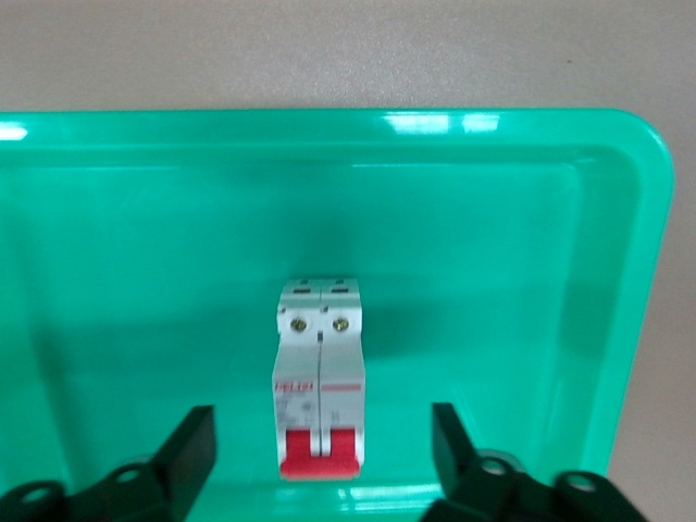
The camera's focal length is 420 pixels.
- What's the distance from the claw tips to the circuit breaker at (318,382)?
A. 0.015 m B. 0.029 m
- A
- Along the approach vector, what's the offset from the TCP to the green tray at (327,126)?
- 0.016 m.
